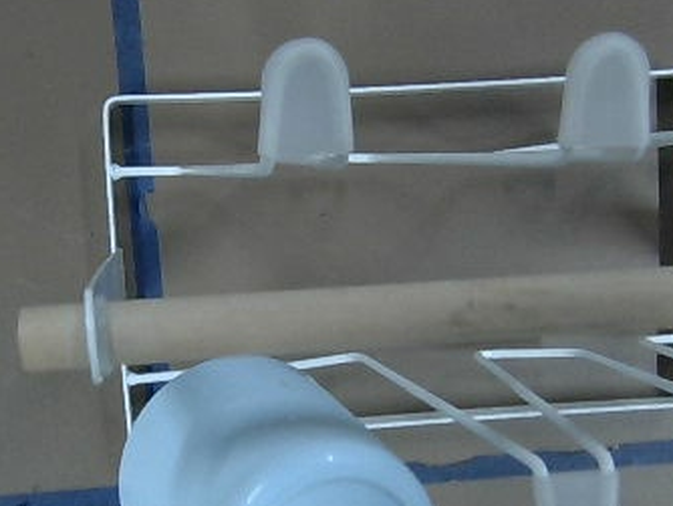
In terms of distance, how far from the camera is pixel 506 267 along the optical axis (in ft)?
1.257

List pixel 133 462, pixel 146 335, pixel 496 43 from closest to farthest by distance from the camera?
pixel 146 335 → pixel 133 462 → pixel 496 43

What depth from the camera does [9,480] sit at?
1.158 ft

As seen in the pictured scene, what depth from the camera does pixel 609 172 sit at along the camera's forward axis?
0.389 meters

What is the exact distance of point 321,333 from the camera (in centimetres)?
19.4

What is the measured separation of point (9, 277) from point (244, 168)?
99 mm

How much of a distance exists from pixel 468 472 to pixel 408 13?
0.604ft

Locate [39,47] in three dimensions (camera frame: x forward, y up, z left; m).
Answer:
(0.348, 0.077, 0.111)

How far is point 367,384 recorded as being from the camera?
375mm

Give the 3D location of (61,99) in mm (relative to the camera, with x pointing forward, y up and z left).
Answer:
(350, 58, 103)

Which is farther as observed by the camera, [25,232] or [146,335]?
[25,232]

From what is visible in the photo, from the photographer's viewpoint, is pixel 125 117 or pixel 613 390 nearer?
pixel 125 117

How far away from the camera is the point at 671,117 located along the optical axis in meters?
0.391

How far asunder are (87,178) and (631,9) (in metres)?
0.222

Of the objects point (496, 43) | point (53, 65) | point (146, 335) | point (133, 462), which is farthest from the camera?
point (496, 43)

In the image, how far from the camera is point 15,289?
0.350 metres

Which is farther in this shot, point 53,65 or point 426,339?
point 53,65

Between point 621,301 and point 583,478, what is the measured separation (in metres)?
0.047

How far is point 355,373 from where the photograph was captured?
14.71 inches

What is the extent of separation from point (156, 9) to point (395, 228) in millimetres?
124

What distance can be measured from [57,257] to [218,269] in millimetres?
62

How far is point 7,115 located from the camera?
0.347m

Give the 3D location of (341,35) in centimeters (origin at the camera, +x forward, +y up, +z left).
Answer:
(36.7, 8.3, -0.1)
